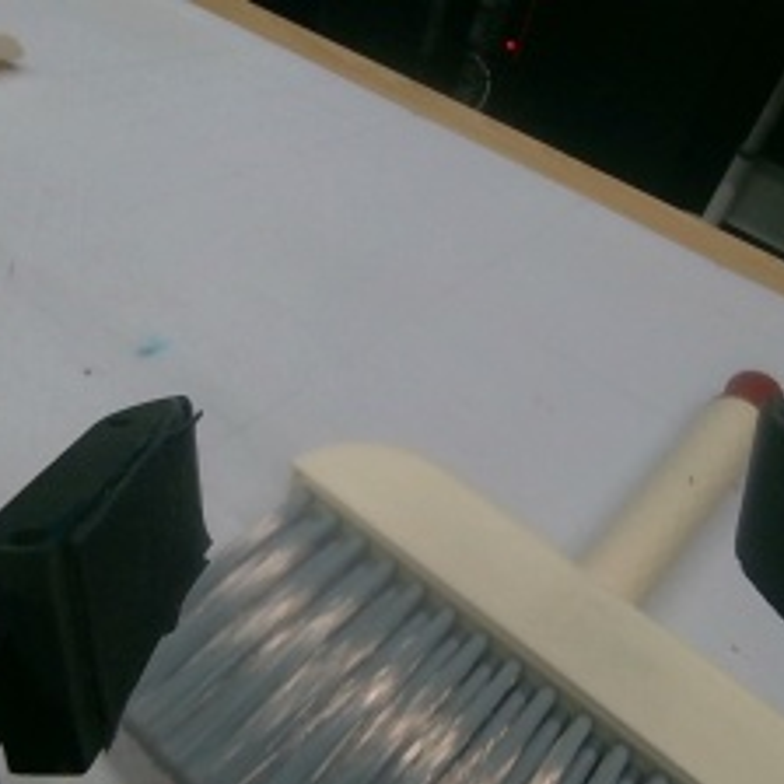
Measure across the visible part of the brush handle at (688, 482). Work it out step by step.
Physical size ~ 2.3 cm
Edges: (662, 462), (717, 506)
Size in the image = sqrt((717 - 662)**2 + (506 - 462)**2) = 70 px
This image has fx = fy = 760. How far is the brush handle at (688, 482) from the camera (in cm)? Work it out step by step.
Distance = focal length * physical size / size in the image = 760 * 2.3 / 70 = 25.0 cm
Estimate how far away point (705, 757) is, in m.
0.165
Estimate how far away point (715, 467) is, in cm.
25.9
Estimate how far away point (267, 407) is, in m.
0.244
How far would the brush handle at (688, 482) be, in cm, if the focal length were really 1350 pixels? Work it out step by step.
Distance = focal length * physical size / size in the image = 1350 * 2.3 / 70 = 44.4 cm
